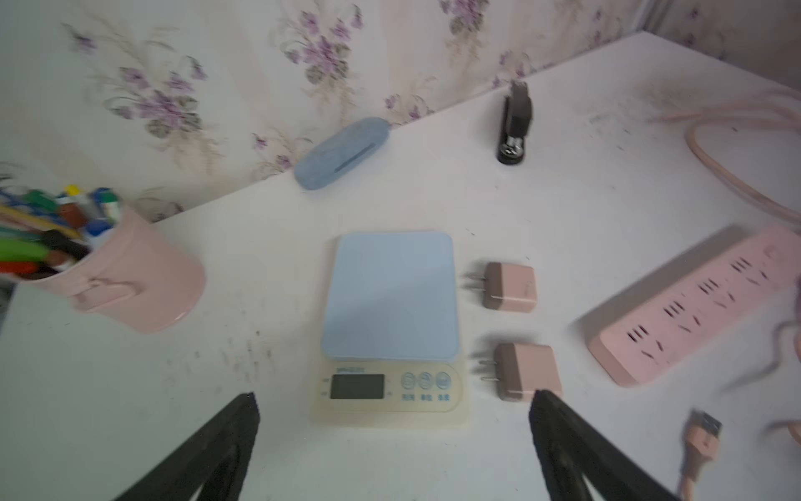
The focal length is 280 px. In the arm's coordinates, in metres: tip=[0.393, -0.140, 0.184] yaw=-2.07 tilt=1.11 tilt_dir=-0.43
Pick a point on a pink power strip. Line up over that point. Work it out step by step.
Pink power strip: pixel (677, 322)
Where the gripper would land: (422, 443)
Gap right in the picture ≈ 0.221 m
Gap up in the picture ≈ 0.079 m
Picture right, in the arm's axes = (cos(yaw), sin(yaw)) = (cos(-2.07), sin(-2.07)) = (-0.479, -0.878)
Picture up, in the arm's axes = (-sin(yaw), cos(yaw)) = (0.878, -0.479)
Move = gap right × picture right + gap up × picture up = 0.221 × (-0.479, -0.878) + 0.079 × (0.878, -0.479) = (-0.036, -0.232) m
Target = tip + move = (0.393, -0.140) + (-0.036, -0.232) = (0.357, -0.372) m
Length of the move = √((-0.036)² + (-0.232)²) = 0.235 m
Lined up already (within 0.02 m)? 0.235 ≥ 0.02, so no
